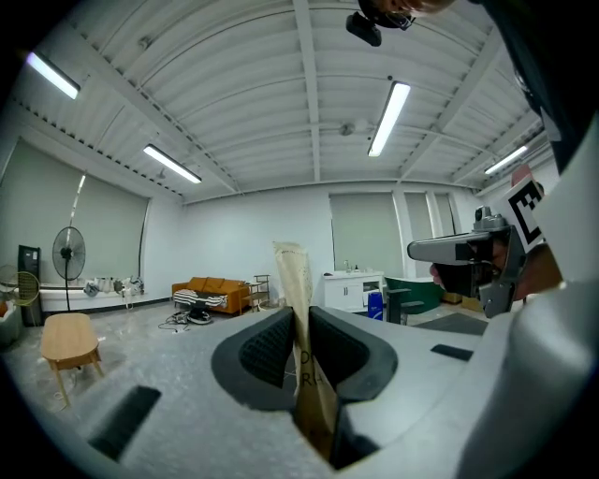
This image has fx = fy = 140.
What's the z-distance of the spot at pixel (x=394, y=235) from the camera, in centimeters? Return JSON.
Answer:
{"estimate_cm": 285.1}
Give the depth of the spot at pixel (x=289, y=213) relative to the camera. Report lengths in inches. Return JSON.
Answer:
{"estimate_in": 124.6}
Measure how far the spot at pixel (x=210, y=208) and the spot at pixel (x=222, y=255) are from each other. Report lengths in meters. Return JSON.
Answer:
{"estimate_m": 1.426}
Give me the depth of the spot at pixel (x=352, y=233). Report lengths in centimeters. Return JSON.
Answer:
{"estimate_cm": 297.0}
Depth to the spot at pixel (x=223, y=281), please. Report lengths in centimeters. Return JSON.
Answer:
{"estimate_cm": 291.9}
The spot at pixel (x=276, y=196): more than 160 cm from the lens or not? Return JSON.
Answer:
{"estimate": true}
